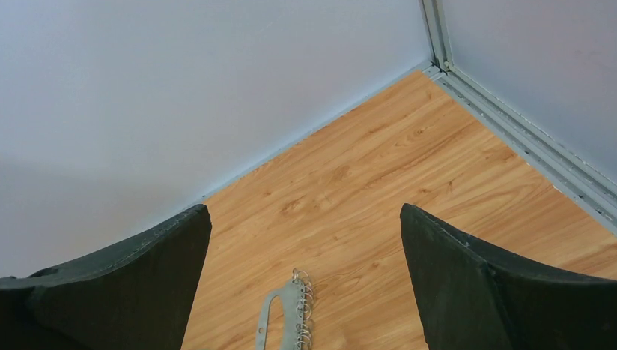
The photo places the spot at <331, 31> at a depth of 59.0 cm.
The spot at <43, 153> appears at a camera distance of 59.4 cm.
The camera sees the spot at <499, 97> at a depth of 56.7 cm.
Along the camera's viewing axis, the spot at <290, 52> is 59.6 cm out.
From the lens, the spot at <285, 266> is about 54.5 cm away.
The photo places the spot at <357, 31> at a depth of 60.4 cm.
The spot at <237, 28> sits 54.2 cm from the camera.
